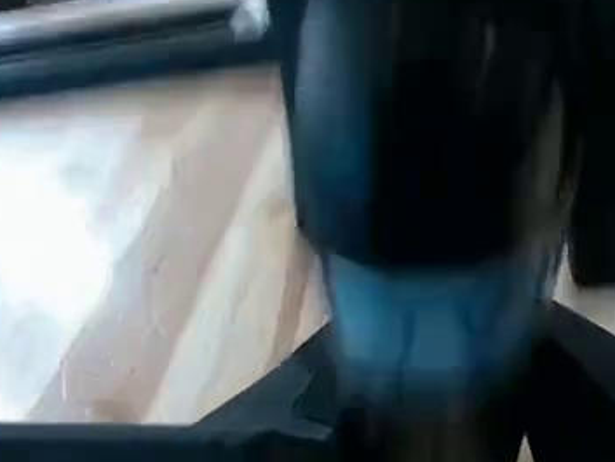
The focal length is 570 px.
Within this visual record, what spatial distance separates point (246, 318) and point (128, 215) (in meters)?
0.109

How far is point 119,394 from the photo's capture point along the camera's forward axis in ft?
0.704

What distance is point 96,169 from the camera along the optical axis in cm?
34.5

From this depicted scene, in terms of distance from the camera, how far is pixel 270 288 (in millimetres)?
231

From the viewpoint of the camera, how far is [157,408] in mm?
205

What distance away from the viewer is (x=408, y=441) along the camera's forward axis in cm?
6.6

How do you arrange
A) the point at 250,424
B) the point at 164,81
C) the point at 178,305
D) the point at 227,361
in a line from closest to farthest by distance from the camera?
the point at 250,424, the point at 227,361, the point at 178,305, the point at 164,81

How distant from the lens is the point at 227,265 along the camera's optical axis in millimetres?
249

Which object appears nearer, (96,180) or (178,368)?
(178,368)

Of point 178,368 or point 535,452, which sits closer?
point 535,452

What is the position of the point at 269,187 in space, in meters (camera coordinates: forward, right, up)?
(0.283, -0.018, 0.022)

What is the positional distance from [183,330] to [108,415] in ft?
0.125

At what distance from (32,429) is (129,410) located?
0.181 m

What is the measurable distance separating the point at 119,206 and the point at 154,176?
0.025 m

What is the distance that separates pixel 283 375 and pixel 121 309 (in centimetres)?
19.3

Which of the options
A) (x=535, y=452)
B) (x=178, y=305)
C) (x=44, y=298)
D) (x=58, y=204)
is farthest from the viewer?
(x=58, y=204)

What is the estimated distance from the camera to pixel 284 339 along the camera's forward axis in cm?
20.9

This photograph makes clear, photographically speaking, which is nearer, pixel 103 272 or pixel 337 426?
pixel 337 426

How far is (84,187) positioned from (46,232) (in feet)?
0.118

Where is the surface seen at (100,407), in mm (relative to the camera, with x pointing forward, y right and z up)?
(213, -71, -62)

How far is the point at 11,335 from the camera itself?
0.841 ft

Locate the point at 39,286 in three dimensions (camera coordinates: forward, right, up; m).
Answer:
(0.277, -0.119, -0.025)

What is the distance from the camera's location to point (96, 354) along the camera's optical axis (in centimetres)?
23.3
